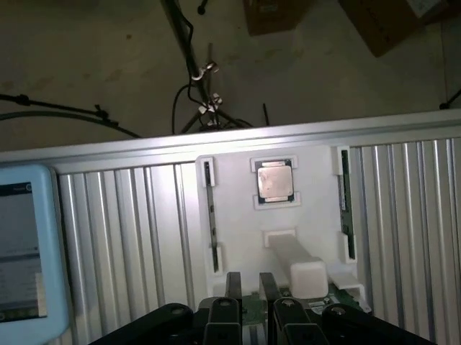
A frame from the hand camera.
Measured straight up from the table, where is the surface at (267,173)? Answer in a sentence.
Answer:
Its height is 2.4 cm.
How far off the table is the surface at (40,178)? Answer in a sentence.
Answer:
It's 3.8 cm up.
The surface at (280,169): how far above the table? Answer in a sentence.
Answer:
Its height is 2.4 cm.
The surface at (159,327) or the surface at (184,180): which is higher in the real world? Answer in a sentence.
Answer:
The surface at (159,327) is higher.
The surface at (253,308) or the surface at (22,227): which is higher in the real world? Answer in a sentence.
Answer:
The surface at (253,308) is higher.
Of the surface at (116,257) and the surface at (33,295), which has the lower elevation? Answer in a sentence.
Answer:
The surface at (116,257) is lower.
